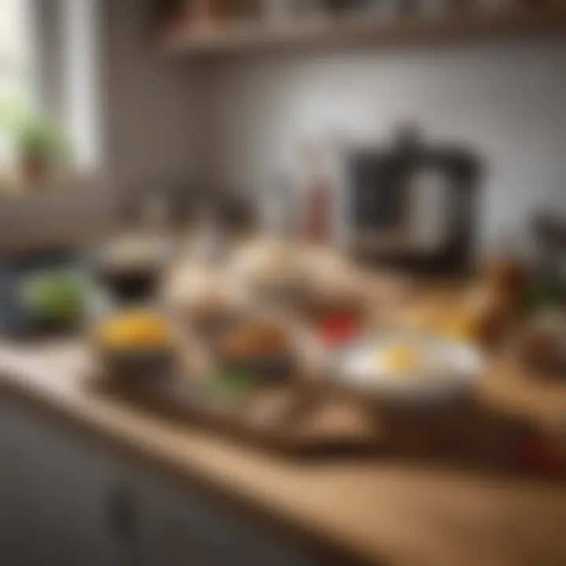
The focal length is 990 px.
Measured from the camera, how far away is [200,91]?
267 centimetres

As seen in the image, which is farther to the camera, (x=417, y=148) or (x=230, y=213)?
(x=230, y=213)

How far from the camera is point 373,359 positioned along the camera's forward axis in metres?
1.31

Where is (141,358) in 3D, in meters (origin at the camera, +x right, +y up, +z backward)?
(-0.19, -0.10, -1.36)

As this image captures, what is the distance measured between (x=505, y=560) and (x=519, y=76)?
1.28 m

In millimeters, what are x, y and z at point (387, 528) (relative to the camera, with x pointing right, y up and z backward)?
(100, -234, -945)

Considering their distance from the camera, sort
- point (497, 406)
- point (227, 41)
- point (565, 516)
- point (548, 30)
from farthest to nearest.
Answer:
point (227, 41)
point (548, 30)
point (497, 406)
point (565, 516)

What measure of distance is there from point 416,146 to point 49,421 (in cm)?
94

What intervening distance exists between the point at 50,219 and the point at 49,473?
1.13m

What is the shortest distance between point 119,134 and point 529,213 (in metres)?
1.09

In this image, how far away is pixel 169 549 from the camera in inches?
47.4

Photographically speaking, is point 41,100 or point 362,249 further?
point 41,100

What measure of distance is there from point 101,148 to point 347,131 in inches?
24.9

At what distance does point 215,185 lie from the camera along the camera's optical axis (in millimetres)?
2709

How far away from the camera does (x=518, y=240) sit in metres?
1.96

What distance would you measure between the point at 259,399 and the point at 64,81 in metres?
1.48

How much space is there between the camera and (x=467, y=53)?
204 cm

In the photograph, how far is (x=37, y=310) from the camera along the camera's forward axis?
1629mm

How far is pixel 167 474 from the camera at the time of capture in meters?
1.15

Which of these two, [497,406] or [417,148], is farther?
[417,148]

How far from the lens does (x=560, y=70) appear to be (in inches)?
74.2

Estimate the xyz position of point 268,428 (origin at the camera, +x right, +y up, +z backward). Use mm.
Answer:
(-17, -173, -1178)

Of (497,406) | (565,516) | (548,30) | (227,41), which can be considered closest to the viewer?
(565,516)
